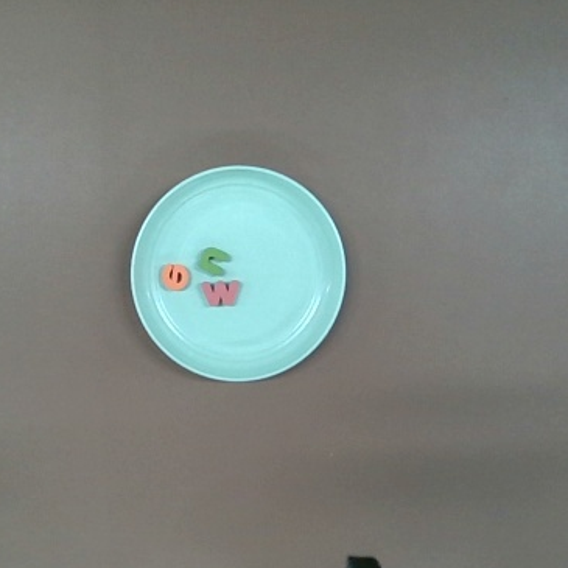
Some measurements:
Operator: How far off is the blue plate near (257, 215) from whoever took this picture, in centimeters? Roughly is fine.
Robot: 57 cm.
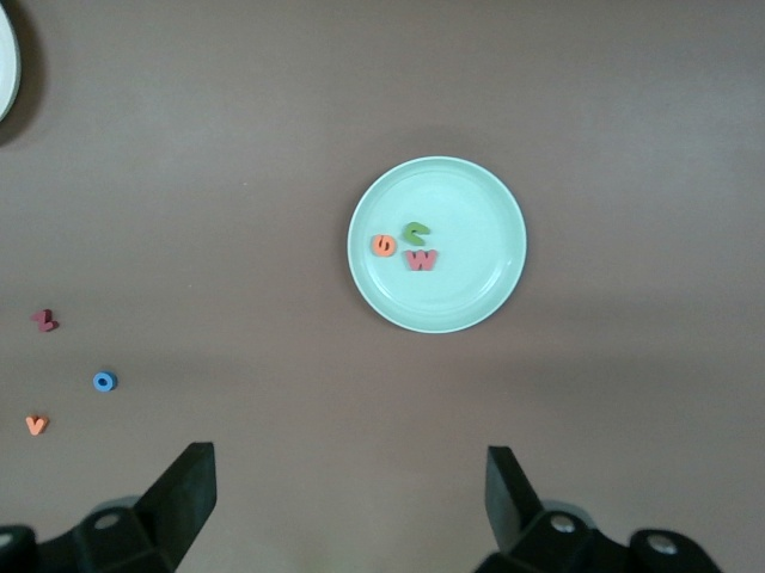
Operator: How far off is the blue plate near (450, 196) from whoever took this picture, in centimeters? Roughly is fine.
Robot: 53 cm.
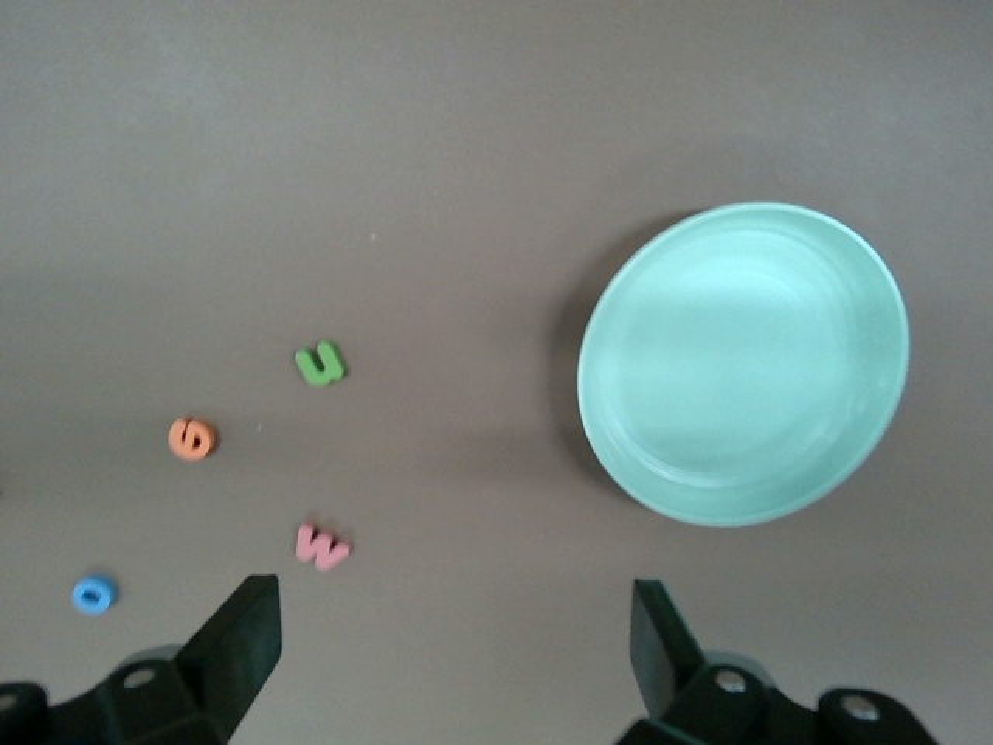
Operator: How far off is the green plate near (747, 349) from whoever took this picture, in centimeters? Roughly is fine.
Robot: 37 cm.
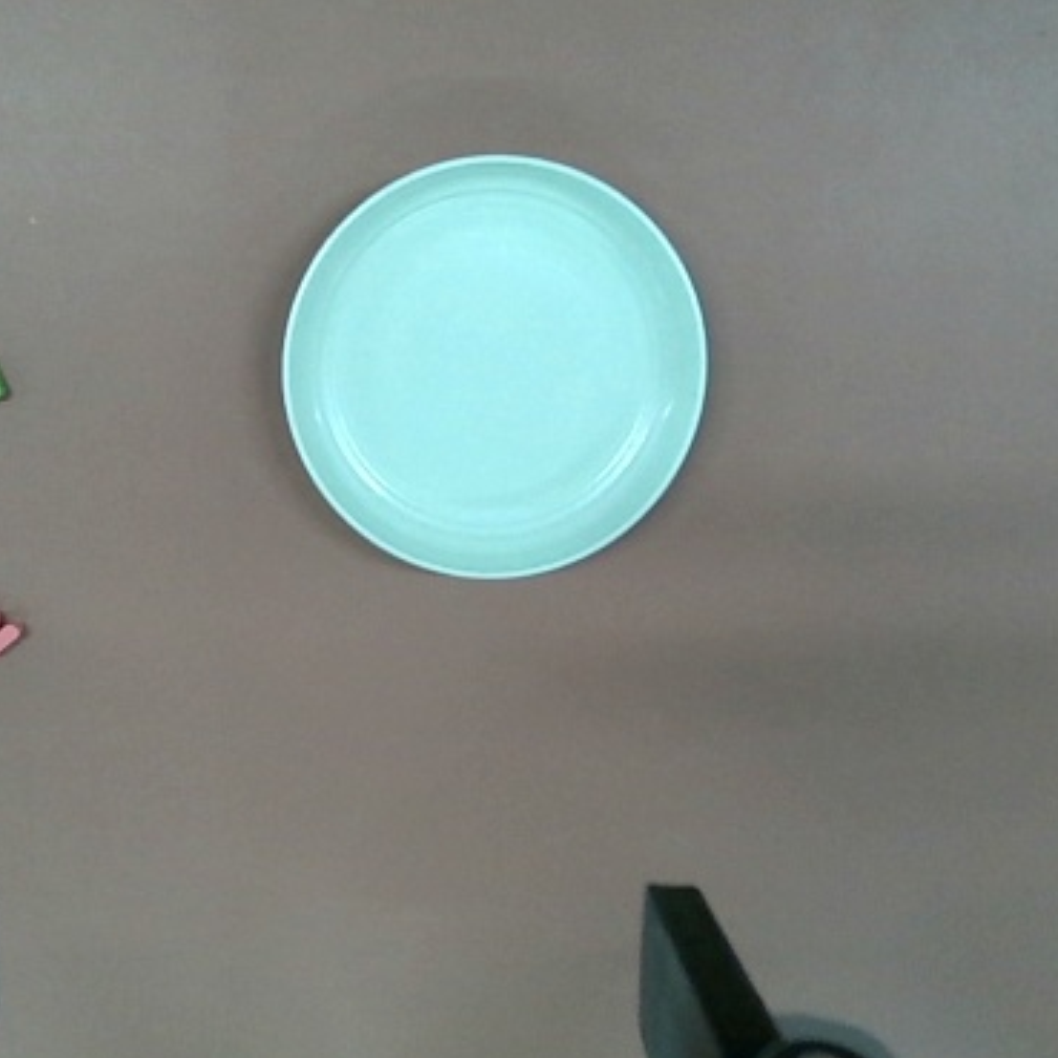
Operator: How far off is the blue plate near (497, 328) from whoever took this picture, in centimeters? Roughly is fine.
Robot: 54 cm.
